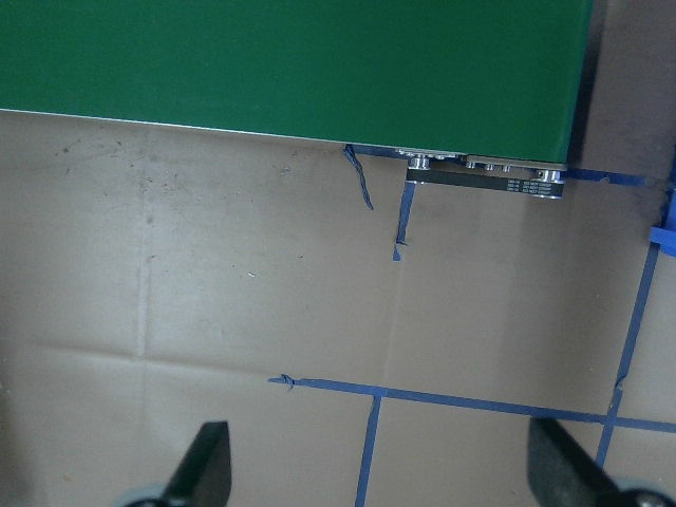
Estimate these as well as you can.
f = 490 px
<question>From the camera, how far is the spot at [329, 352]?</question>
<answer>49.6 cm.</answer>
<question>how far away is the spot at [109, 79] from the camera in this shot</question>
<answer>38.5 cm.</answer>
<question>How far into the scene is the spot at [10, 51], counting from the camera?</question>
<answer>38.5 cm.</answer>
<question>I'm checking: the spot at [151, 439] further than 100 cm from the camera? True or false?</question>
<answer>False.</answer>
